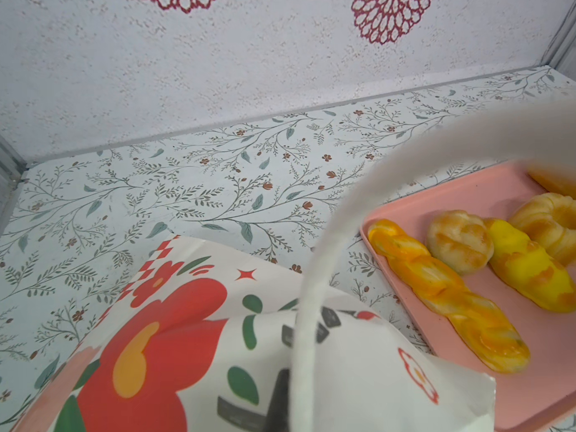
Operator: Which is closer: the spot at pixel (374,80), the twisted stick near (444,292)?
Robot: The twisted stick near (444,292).
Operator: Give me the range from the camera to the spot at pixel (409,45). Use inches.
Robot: 23.0 inches.
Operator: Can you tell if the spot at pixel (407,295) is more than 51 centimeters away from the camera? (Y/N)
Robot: N.
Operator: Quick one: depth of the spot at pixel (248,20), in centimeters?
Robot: 48.4 centimeters.
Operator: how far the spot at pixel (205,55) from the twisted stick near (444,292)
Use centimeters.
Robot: 50.8 centimeters.
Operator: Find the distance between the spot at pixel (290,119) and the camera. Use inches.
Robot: 22.0 inches.
